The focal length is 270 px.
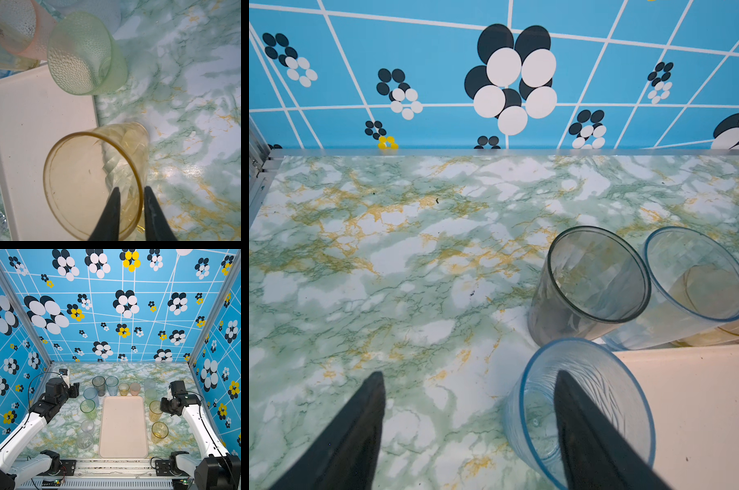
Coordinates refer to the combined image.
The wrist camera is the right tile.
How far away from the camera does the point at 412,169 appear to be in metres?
0.462

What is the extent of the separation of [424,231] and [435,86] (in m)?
0.228

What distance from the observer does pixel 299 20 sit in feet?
1.094

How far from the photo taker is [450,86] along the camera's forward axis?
1.439ft

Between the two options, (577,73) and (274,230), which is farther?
(577,73)

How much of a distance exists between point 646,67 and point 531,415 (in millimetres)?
512

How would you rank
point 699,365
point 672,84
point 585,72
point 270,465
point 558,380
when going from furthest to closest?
point 672,84 → point 585,72 → point 699,365 → point 270,465 → point 558,380

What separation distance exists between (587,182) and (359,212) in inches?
15.02

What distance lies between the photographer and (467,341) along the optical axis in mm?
332

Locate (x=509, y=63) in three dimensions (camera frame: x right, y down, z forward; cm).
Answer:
(2.2, -27.0, 42.4)

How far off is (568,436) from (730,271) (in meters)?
0.257

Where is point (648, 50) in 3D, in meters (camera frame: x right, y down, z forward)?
(0.241, -0.288, 0.441)

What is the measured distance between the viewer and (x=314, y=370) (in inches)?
11.53

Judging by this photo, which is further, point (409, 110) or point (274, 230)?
point (409, 110)

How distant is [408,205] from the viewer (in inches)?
16.61

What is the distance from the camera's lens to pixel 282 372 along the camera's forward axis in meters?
0.288

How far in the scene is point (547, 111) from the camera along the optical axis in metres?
0.498

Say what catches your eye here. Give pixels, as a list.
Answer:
- pale blue glass (530, 423)
